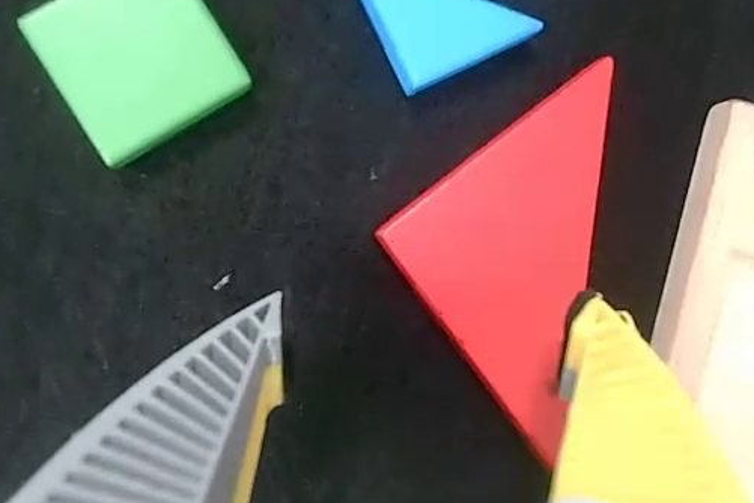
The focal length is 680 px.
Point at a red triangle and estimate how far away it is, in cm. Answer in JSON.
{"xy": [491, 247], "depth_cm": 15.0}
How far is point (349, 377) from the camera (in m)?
0.155
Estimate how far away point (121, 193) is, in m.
0.151
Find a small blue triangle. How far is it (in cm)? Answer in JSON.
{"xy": [435, 29], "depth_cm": 15.2}
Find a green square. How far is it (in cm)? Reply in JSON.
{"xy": [130, 45], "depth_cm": 14.3}
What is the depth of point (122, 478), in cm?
8.6
